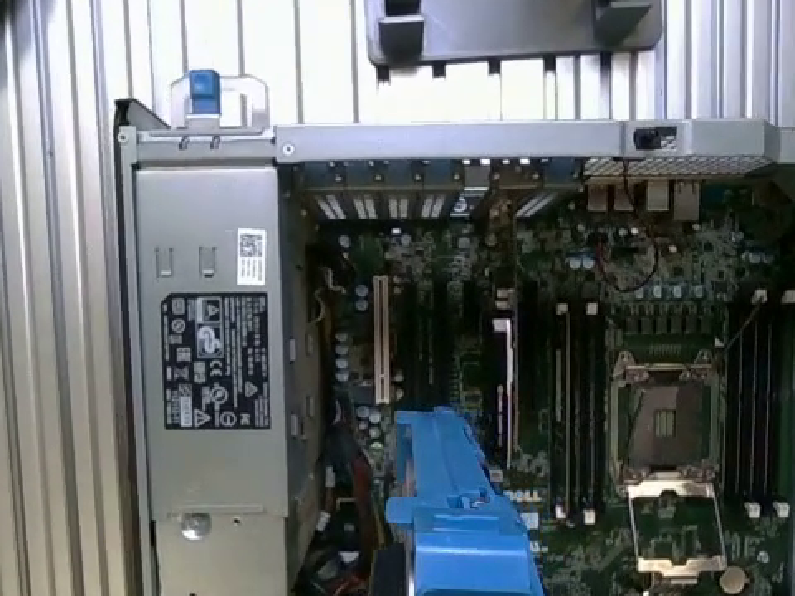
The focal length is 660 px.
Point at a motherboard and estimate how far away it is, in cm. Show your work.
Location: (605, 331)
Edges: (333, 396), (785, 411)
Span in pixels = sqrt((785 - 333)^2 + (411 - 396)^2) = 452 px
True span: about 31.8 cm
Distance from the camera = focal length * true span / span in pixels = 660 * 31.8 / 452 = 46.4 cm
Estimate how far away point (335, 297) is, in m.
0.452
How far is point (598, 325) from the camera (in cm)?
45.3
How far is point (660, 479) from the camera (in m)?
0.463
